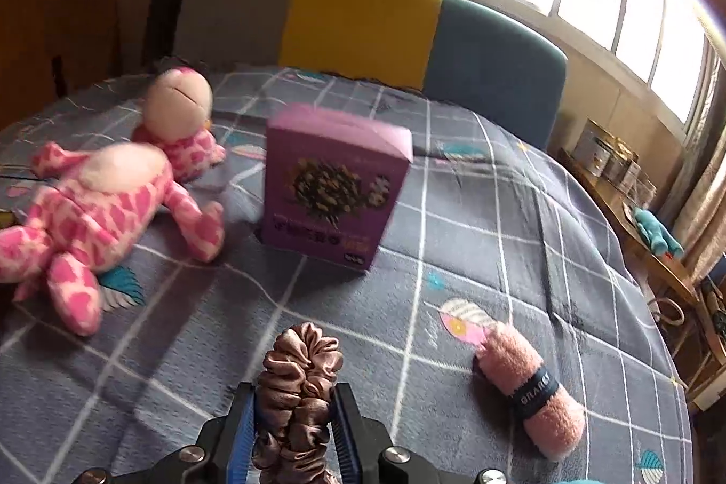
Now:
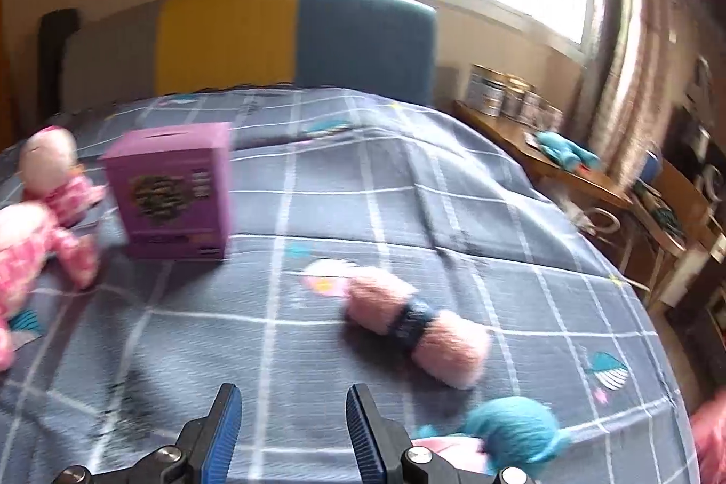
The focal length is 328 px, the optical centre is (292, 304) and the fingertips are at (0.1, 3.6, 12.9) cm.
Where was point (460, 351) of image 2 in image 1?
[567, 430]
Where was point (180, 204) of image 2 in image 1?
[347, 204]
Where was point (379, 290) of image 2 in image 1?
[517, 353]
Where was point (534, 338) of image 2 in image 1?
[607, 423]
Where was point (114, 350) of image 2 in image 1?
[237, 349]
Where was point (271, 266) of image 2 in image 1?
[410, 293]
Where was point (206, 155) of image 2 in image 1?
[396, 164]
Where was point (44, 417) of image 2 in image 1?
[140, 410]
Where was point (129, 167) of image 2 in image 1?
[300, 146]
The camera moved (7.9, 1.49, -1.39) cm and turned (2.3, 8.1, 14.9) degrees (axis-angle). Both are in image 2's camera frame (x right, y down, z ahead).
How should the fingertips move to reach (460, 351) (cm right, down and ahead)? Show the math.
Match in image 1: (567, 430)
Lens distortion: too large to triangulate
Depth ≈ 20.5 cm
Right of the camera ≈ 11.6 cm
Down from the camera ≈ 3.3 cm
From the fingertips = (right, down, depth) - fingertips = (11.6, 3.3, 20.5) - (0.1, 3.6, 12.9) = (11.5, -0.3, 7.6) cm
Between the fingers? no
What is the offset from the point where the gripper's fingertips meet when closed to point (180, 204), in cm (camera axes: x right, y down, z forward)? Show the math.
Match in image 1: (347, 204)
Lens distortion: too large to triangulate
Depth ≈ 24.9 cm
Right of the camera ≈ -9.2 cm
Down from the camera ≈ -8.2 cm
From the fingertips = (right, down, depth) - fingertips = (-9.2, -8.2, 24.9) - (0.1, 3.6, 12.9) = (-9.3, -11.8, 12.0) cm
Between the fingers? no
